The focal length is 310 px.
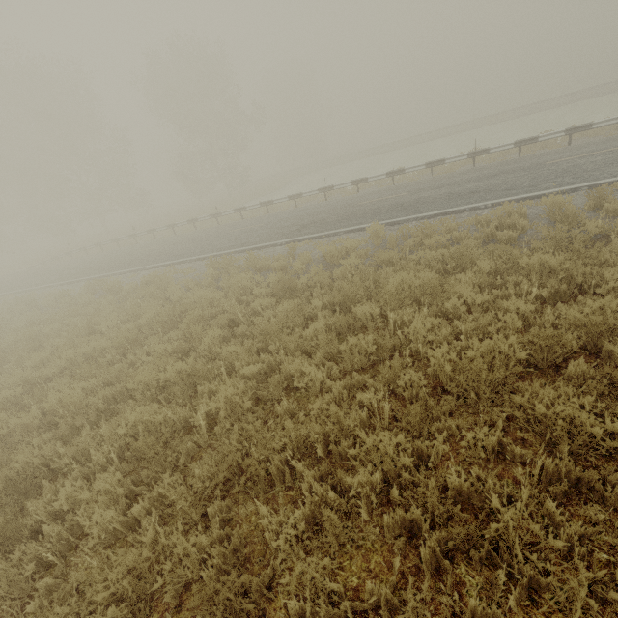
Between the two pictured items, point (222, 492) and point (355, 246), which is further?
point (355, 246)

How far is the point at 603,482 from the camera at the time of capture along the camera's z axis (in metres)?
2.90

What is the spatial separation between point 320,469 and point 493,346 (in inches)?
115

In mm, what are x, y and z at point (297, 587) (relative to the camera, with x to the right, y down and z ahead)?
(-101, 2536, 2812)

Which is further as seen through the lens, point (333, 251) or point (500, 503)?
point (333, 251)

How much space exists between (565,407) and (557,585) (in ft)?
4.49

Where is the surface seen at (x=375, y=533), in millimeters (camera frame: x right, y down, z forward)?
(632, 2144, 2951)

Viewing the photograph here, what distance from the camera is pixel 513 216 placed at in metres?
7.71

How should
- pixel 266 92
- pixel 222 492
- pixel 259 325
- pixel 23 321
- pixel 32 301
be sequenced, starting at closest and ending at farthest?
pixel 222 492, pixel 259 325, pixel 23 321, pixel 32 301, pixel 266 92

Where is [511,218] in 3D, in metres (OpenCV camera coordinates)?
(5.05, -2.25, 7.71)

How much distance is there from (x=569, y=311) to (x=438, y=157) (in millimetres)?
28077

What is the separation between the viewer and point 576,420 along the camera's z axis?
9.40 feet

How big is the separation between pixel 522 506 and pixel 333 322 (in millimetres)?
4067

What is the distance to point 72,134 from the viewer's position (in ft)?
101

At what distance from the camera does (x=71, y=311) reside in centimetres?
1116

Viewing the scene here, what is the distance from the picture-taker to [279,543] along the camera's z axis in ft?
9.45

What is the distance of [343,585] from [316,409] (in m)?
1.83

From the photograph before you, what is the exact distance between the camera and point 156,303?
965cm

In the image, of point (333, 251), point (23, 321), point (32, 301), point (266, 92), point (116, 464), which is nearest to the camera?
point (116, 464)

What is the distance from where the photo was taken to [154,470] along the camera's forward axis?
411 cm

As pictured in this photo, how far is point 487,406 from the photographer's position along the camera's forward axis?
12.7ft

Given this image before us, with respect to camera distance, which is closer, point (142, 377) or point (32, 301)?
point (142, 377)
